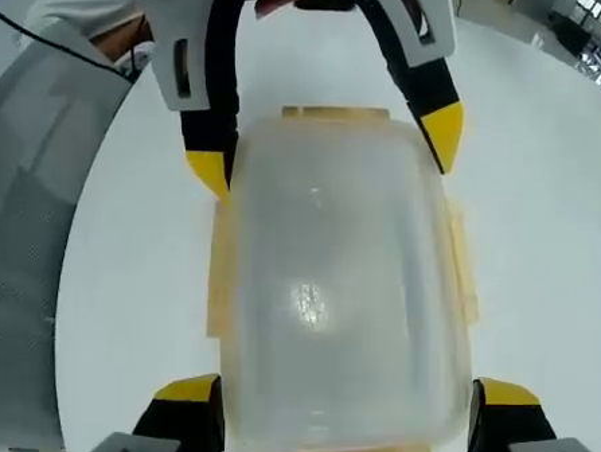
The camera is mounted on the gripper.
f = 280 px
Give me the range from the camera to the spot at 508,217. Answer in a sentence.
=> Along the camera's viewing axis, the spot at 508,217 is 7.8 inches out.
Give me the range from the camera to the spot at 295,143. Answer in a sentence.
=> Along the camera's viewing axis, the spot at 295,143 is 6.6 inches out.
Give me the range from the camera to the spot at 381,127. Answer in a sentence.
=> Along the camera's viewing axis, the spot at 381,127 is 6.7 inches out.
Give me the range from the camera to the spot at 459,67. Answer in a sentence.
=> Along the camera's viewing axis, the spot at 459,67 is 11.2 inches out.
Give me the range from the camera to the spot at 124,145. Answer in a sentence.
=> Along the camera's viewing axis, the spot at 124,145 is 9.8 inches out.
